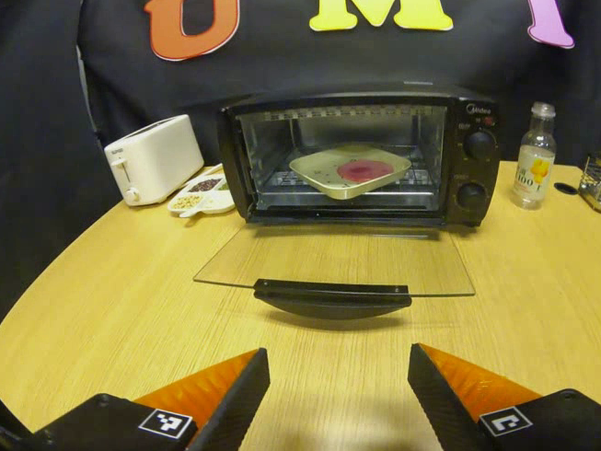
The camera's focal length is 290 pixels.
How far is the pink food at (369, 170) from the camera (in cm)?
40.6
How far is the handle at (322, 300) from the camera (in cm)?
24.9
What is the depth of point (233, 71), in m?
0.564
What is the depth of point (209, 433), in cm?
6.6
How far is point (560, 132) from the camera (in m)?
0.582
